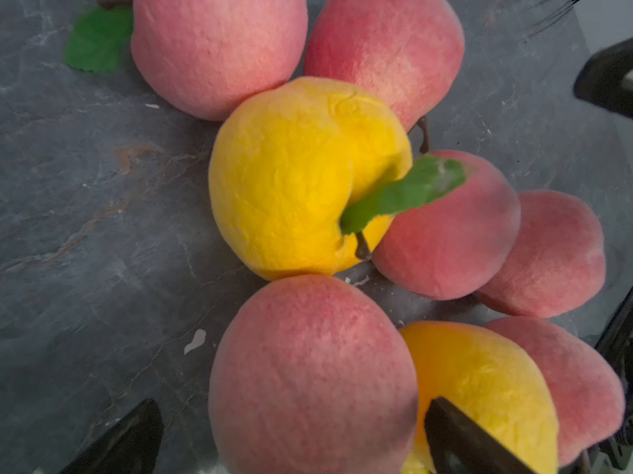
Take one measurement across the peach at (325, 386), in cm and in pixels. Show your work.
Actual span ≈ 6.4 cm
Edges: (210, 385), (417, 388)
Span in the image = √((417 − 210)² + (388 − 385)²) = 207 px
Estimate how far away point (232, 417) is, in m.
0.081
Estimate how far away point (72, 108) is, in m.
0.119
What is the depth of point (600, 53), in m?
0.111
